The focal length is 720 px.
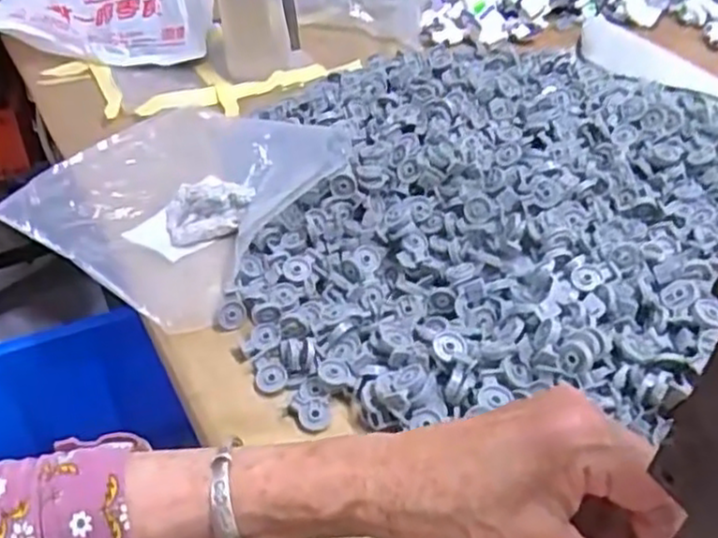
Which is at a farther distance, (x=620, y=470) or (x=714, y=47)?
(x=714, y=47)

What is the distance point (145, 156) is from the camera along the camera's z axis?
613 mm

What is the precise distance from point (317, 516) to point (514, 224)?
0.899 feet

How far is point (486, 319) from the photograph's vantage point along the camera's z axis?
46.4cm

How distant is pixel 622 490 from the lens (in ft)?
0.913

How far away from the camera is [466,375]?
0.411 m

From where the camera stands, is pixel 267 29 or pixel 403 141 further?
pixel 267 29

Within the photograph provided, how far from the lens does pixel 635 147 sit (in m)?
0.574

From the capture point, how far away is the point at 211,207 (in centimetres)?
54.2

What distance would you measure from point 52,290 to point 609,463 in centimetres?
141.7

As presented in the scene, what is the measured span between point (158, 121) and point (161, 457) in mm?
410

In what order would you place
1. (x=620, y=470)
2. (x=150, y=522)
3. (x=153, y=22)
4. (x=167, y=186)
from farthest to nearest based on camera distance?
1. (x=153, y=22)
2. (x=167, y=186)
3. (x=150, y=522)
4. (x=620, y=470)

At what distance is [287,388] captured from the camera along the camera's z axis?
441 mm

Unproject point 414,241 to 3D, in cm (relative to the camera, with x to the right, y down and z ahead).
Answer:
(3.9, -2.0, 51.3)

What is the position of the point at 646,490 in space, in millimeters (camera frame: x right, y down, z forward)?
(108, 84, 277)

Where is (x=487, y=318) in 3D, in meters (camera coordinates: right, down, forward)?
(0.082, 0.031, 0.464)

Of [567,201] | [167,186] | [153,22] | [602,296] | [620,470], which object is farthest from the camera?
[153,22]

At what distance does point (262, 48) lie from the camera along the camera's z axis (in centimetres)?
77.7

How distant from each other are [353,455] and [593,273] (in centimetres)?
23.2

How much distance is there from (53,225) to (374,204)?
24.2cm

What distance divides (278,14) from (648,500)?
0.595 meters

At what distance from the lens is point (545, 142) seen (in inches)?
22.42

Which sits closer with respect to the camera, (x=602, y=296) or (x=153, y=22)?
(x=602, y=296)
